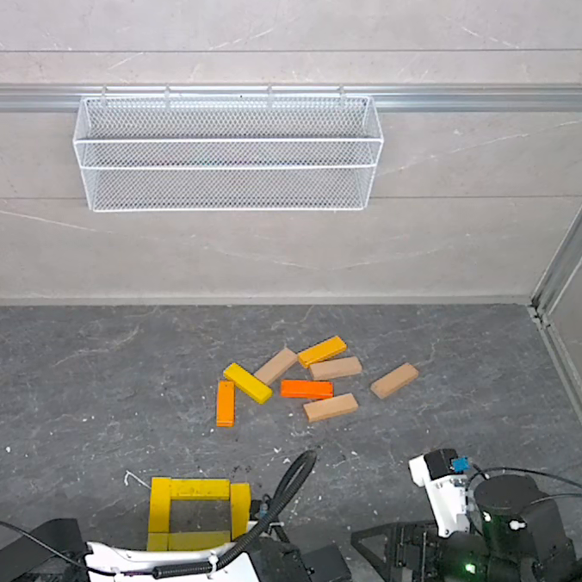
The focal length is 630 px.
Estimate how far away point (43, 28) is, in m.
0.872
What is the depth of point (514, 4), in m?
0.850
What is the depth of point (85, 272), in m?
1.201
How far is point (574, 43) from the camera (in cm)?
89.1
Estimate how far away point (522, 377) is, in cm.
112.8
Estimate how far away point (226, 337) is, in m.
1.178
